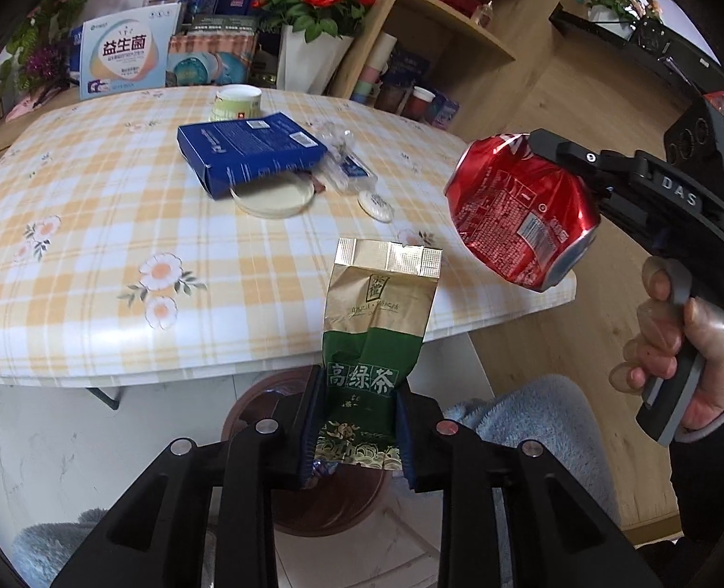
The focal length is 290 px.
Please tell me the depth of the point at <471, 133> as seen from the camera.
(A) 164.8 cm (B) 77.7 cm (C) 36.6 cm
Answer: B
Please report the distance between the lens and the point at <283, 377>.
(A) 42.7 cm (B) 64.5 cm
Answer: A
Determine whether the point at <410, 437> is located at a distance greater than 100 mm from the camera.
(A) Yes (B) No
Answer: B
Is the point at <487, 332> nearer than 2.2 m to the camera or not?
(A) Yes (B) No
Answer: A
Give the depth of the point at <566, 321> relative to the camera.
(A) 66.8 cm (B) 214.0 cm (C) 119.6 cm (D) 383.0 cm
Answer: A
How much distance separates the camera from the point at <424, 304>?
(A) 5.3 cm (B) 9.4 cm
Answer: B
